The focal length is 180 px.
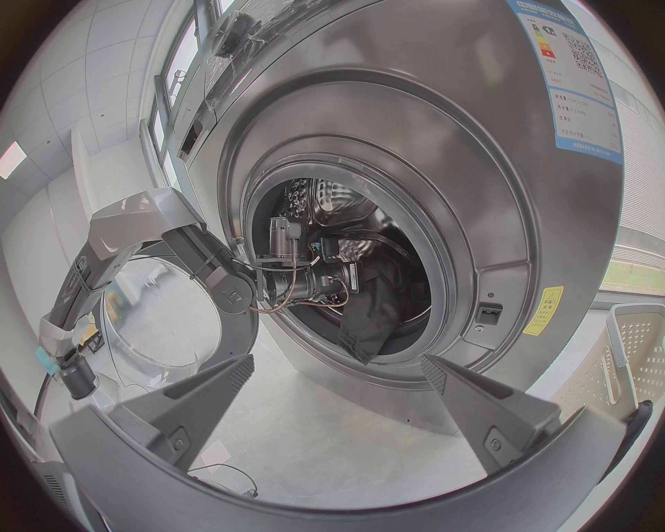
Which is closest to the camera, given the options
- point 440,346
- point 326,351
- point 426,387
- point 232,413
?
point 440,346

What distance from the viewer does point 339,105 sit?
0.11 m

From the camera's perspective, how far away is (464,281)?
0.431ft

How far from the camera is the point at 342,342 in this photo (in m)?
0.32

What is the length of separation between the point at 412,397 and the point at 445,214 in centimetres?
32.0

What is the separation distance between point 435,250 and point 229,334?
1.376 ft

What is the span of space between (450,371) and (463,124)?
0.447 feet

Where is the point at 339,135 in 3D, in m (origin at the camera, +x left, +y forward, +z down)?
(-0.005, 0.125, -0.104)

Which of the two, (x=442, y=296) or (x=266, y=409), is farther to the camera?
(x=266, y=409)

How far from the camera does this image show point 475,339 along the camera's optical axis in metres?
0.15

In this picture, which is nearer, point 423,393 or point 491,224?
point 491,224

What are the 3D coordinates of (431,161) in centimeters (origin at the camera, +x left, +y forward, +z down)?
(-6.6, 10.1, -7.0)

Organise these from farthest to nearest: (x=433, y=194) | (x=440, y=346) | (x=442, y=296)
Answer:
(x=440, y=346) > (x=442, y=296) > (x=433, y=194)

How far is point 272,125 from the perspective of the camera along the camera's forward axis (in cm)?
14.5

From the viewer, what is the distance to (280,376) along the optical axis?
61.6cm

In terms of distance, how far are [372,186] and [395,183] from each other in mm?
18

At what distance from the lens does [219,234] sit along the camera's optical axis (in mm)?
343

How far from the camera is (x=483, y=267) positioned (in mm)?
116

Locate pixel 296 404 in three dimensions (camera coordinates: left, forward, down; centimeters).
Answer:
(12.0, 50.5, 46.6)

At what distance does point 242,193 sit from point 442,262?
26.1 cm

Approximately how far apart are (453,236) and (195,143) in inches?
15.20

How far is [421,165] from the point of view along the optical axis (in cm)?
10.6

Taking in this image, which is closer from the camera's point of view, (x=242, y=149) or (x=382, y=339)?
(x=242, y=149)
